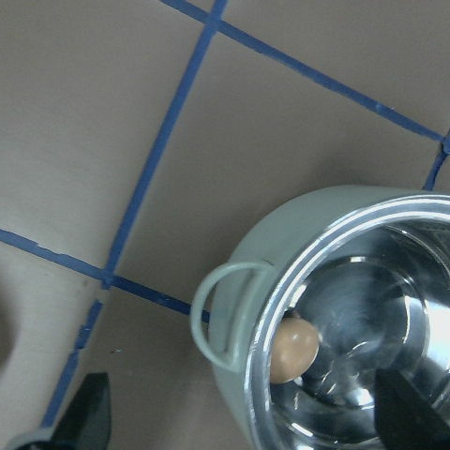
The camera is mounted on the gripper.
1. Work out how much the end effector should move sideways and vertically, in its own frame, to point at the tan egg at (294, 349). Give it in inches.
2.1 in to the right, 2.1 in down
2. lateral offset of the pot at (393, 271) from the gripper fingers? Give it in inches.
5.7 in to the right
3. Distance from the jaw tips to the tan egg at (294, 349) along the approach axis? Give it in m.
0.161 m
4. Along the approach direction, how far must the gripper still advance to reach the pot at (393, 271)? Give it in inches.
8.3 in
